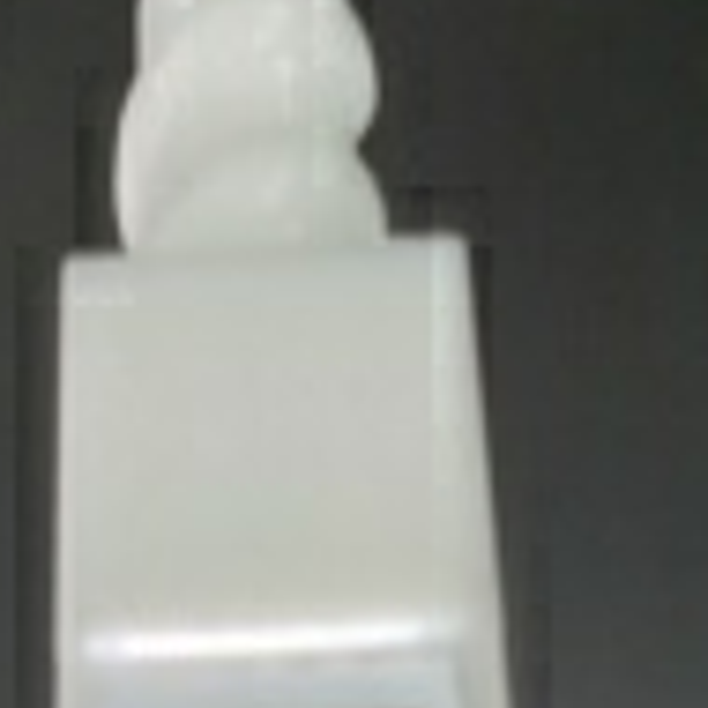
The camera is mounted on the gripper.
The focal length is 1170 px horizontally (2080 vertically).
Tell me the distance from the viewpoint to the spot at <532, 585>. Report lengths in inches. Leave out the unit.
8.1
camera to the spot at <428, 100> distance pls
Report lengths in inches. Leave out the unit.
7.9
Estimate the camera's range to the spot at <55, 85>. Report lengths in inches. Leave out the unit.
7.5
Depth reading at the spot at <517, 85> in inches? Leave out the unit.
8.0
